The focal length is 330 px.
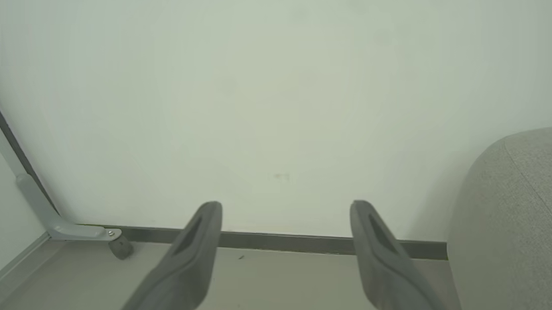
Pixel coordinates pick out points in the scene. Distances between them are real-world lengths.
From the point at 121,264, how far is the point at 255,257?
35.1 centimetres

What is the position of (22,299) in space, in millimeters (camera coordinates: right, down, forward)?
(-607, 343, 770)

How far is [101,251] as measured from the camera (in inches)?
34.79

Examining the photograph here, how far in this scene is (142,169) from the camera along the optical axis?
77.1 centimetres

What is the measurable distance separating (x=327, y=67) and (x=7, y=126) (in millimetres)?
773

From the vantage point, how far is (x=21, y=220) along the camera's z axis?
2.702ft

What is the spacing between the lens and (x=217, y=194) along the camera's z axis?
737 mm

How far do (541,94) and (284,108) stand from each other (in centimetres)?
40.0

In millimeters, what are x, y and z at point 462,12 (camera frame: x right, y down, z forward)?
(258, -196, 459)

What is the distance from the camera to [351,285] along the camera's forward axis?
0.63 m

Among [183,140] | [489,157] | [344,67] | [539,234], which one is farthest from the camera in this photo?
[183,140]

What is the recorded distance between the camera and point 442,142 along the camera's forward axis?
54.3cm

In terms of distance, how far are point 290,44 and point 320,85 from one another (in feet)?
0.27

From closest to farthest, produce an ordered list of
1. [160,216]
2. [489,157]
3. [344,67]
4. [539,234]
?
[539,234] → [489,157] → [344,67] → [160,216]

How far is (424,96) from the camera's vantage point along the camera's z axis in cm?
52.1

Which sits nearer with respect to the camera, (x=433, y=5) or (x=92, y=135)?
(x=433, y=5)

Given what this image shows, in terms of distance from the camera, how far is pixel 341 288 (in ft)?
2.08

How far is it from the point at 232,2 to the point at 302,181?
332 millimetres

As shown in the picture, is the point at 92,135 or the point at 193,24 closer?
the point at 193,24

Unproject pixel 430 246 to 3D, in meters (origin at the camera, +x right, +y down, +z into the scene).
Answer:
(0.324, 0.187, 0.640)

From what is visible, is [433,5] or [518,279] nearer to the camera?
[518,279]

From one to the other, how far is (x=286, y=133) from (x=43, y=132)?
1.932ft

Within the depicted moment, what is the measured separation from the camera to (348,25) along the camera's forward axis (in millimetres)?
514
